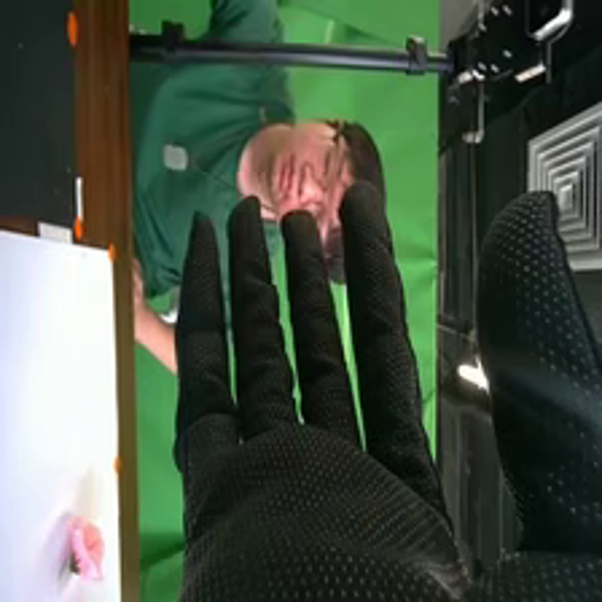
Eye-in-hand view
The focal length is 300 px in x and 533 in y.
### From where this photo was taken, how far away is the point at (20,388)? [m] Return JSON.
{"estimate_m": 0.238}

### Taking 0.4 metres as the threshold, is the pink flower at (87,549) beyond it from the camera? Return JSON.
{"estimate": false}

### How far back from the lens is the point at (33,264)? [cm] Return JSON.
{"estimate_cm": 25.4}

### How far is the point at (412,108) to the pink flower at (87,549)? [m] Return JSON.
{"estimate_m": 1.517}

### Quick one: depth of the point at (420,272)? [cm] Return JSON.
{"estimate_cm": 147.4}

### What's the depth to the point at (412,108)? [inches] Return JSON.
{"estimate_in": 57.1}

